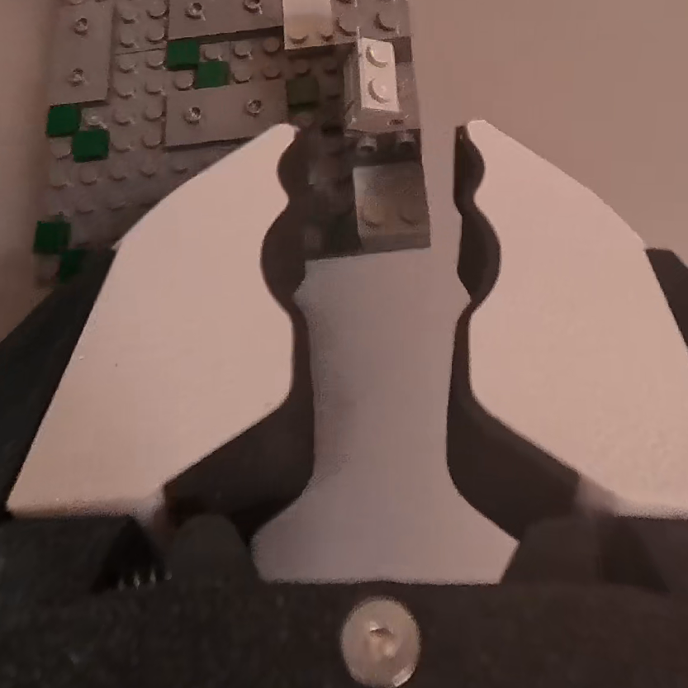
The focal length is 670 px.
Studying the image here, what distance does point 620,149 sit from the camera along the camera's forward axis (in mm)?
240

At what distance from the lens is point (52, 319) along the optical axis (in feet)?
0.284

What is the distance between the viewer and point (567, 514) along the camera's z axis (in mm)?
70

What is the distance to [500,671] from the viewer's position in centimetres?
5.5

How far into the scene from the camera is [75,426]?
0.248 feet
